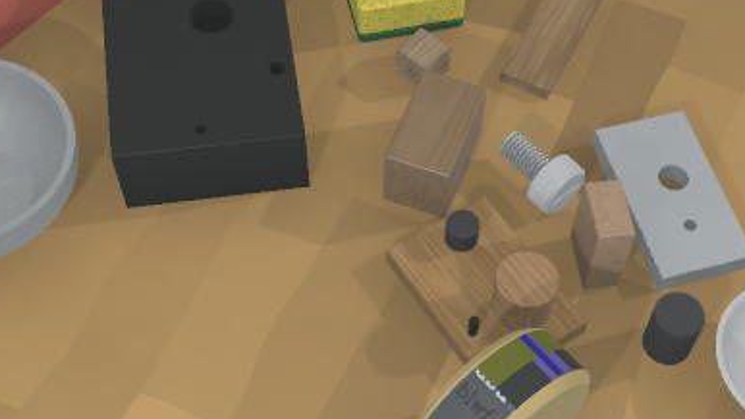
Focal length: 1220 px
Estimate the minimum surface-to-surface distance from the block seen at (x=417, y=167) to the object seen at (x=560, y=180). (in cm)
1.5
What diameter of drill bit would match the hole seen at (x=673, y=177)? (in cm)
1.7
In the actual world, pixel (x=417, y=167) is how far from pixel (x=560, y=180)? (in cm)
7.4
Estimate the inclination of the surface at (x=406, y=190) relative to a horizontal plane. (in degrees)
90
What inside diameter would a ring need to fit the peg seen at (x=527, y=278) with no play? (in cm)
3.1
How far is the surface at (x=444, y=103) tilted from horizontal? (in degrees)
0
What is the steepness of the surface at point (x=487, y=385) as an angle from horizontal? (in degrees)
12
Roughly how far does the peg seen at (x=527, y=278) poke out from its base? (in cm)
2.6
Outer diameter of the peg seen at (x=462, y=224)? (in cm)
1.7
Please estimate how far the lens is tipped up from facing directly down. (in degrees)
33
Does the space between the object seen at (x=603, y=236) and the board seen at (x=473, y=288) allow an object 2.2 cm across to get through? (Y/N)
N
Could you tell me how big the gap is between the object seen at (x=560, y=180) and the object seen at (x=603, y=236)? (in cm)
1.5
